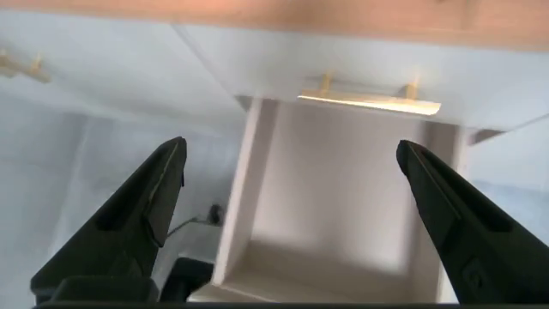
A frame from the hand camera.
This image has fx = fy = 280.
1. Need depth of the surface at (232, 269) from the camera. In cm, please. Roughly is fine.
50 cm from the camera.
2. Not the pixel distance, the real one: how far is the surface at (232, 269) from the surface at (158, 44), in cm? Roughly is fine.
Roughly 38 cm in a straight line.
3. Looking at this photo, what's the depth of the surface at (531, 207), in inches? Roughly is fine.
30 in, roughly.
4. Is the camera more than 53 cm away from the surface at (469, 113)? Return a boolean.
False
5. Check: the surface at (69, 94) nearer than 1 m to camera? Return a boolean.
True
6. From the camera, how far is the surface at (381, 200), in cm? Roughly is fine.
Roughly 55 cm from the viewpoint.
